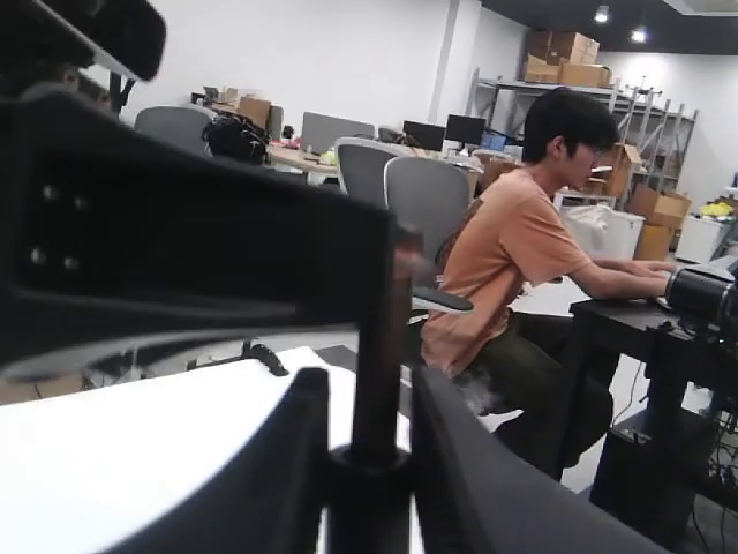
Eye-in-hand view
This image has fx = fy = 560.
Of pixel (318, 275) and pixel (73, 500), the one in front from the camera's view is pixel (318, 275).
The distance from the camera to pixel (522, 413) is 157 cm.
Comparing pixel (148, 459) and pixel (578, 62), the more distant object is pixel (578, 62).
